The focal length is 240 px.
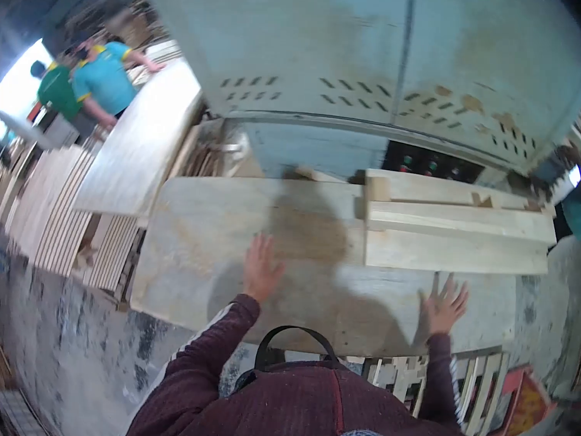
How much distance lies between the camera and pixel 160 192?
0.745 m

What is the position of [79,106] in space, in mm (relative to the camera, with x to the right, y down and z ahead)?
(-2730, -1520, 1922)

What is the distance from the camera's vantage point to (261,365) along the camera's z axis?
393 millimetres

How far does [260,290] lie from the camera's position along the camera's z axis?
49.6 centimetres

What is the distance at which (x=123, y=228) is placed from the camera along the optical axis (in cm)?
135.1

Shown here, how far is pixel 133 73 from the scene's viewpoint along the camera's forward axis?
7.588 feet

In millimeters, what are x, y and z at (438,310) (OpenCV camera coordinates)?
(368, 221, 467)

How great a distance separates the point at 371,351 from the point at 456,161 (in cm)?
65.7

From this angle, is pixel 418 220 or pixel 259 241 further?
pixel 259 241

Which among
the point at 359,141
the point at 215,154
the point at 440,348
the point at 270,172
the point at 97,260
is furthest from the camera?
the point at 215,154

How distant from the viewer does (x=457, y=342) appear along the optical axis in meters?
0.487

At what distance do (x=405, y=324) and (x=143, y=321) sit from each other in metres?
1.686

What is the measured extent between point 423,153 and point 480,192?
26.5cm

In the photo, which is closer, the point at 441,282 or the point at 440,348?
the point at 440,348

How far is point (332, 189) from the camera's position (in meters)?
0.704

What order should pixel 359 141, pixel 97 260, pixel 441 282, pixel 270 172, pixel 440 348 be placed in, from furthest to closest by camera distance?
1. pixel 97 260
2. pixel 270 172
3. pixel 359 141
4. pixel 441 282
5. pixel 440 348

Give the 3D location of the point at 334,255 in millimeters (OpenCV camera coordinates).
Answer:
(116, 97, 607)

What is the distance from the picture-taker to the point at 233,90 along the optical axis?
0.553 m

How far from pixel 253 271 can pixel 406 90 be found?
541mm

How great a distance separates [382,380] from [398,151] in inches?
43.60

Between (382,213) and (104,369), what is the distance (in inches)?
94.18

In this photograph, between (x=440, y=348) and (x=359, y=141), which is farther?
(x=359, y=141)

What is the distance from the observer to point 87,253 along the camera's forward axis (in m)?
1.094
